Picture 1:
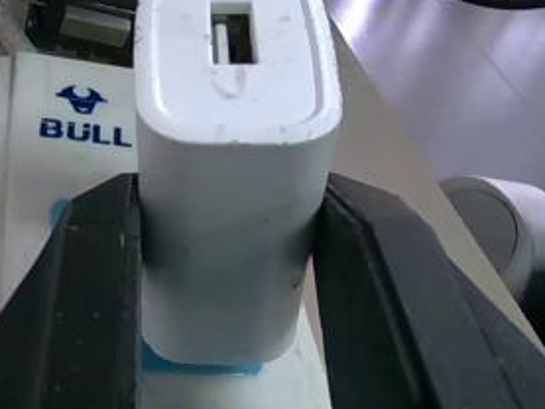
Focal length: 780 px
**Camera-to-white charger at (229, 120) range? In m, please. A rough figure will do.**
about 0.08m

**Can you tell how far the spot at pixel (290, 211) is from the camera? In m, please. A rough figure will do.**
about 0.09m

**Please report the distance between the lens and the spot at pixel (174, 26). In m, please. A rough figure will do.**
about 0.09m

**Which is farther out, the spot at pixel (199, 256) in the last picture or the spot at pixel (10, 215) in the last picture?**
the spot at pixel (10, 215) in the last picture

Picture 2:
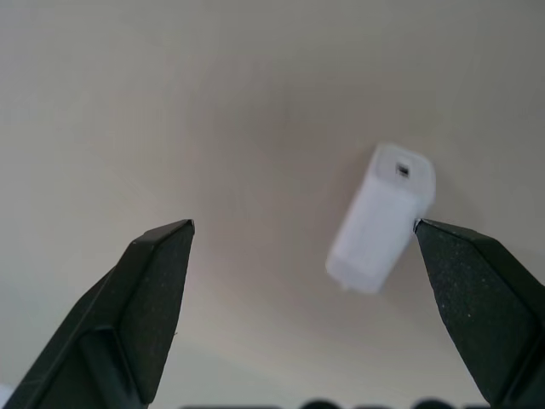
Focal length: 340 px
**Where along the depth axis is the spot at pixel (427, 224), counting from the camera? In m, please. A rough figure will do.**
about 0.10m

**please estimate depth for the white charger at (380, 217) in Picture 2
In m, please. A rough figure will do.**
about 0.11m

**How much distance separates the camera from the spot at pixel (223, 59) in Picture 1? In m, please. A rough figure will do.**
about 0.09m

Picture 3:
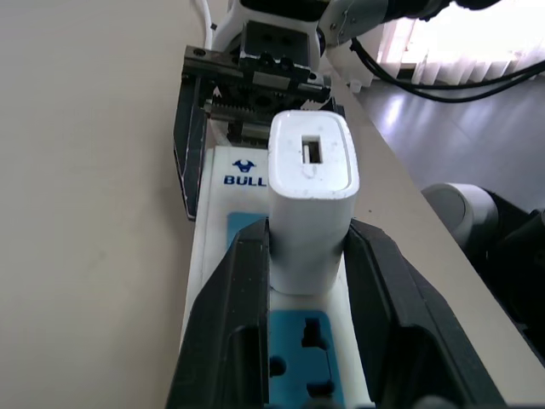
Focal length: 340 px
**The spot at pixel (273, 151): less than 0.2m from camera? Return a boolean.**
true

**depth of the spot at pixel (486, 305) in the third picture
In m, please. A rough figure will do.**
about 0.14m

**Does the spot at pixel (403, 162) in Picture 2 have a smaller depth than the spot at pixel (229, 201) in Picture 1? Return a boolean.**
false

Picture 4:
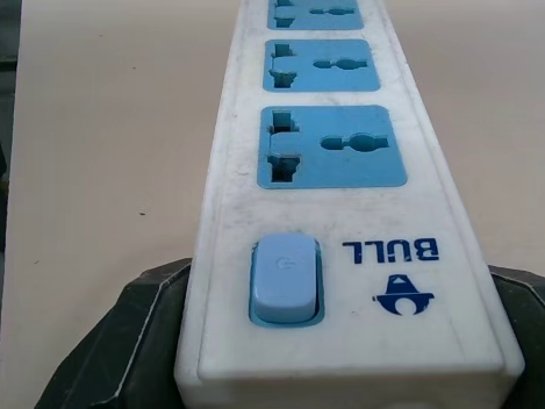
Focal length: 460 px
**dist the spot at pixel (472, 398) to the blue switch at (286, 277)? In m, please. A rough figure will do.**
about 0.03m

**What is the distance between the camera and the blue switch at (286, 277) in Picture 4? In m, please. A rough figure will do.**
about 0.07m

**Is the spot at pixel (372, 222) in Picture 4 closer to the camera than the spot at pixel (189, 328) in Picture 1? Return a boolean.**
true

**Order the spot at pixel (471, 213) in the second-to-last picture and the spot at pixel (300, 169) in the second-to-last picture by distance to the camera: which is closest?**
the spot at pixel (300, 169) in the second-to-last picture

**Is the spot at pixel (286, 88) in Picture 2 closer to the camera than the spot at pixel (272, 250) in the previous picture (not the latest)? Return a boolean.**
false

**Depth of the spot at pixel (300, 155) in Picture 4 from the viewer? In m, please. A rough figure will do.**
about 0.10m

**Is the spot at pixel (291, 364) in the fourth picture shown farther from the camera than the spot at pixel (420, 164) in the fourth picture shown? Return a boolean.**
false

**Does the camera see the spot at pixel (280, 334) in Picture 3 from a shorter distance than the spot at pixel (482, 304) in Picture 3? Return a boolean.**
true

